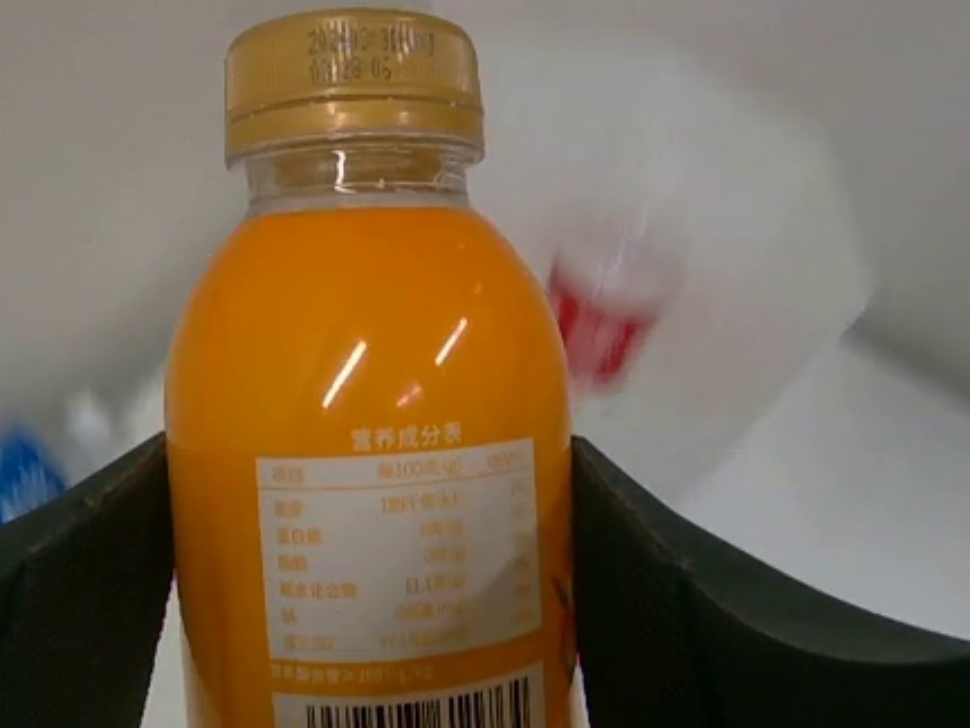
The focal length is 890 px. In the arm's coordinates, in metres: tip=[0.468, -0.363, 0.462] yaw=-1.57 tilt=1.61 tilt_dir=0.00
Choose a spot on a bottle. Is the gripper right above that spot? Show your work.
Bottle: pixel (362, 457)
Spot straight below the gripper: (370, 450)
Gap right in the image ≈ 0.000 m
Gap up in the image ≈ -0.025 m
Image right, in the arm's axes = (cos(yaw), sin(yaw)) = (cos(-1.57), sin(-1.57)) = (0.001, -1.000)
Image up, in the arm's axes = (-sin(yaw), cos(yaw)) = (1.000, 0.001)
Move = gap right × image right + gap up × image up = 0.000 × (0.001, -1.000) + (-0.025) × (1.000, 0.001) = (-0.025, 0.000) m
New position = tip + move = (0.468, -0.363) + (-0.025, 0.000) = (0.443, -0.363) m
Distance to move = √((-0.025)² + 0.000²) = 0.025 m
Lined up (within 0.02 m)? 0.025 ≥ 0.02, so no
